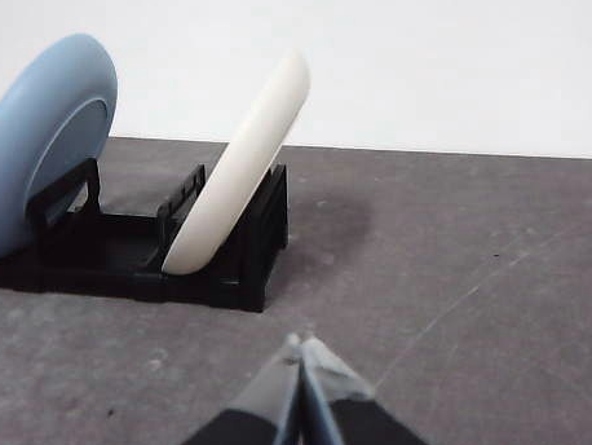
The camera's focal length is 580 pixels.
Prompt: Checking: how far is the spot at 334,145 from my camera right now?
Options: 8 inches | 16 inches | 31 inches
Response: 31 inches

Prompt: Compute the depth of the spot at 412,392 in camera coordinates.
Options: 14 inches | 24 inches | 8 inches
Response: 14 inches

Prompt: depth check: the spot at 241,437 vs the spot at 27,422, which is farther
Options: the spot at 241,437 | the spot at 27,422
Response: the spot at 27,422

